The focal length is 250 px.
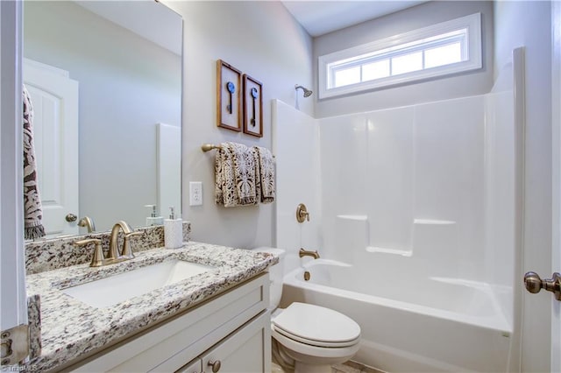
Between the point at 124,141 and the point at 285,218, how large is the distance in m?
1.32

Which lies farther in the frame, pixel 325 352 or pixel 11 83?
pixel 325 352

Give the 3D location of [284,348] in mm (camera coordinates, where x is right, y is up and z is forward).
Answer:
(22, -919, 1442)

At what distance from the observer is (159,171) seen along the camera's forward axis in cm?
121

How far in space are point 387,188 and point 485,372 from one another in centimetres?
141

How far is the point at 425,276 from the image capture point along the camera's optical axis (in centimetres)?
216

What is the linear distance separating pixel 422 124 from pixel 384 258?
4.09 ft

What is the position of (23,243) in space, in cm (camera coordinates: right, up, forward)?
(-34, -8, 34)

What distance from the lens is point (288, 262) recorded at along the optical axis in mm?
2115

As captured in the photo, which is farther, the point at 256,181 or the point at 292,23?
the point at 292,23

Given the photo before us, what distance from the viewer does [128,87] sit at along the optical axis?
112 centimetres

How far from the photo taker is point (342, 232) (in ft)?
8.28

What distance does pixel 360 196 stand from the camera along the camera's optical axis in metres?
2.48

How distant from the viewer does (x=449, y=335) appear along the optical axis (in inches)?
56.3

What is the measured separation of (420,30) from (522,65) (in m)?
1.28

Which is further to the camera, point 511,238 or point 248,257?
point 511,238

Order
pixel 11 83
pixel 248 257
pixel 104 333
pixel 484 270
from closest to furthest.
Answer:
1. pixel 11 83
2. pixel 104 333
3. pixel 248 257
4. pixel 484 270

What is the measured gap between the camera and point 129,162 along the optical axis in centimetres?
111

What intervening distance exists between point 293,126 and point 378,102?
91 cm

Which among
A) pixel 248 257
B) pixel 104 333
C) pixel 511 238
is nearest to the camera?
pixel 104 333

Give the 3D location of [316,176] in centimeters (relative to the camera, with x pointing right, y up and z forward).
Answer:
(38, 11, 269)

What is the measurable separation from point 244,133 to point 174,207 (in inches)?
28.2

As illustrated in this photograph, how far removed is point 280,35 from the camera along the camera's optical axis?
7.05ft
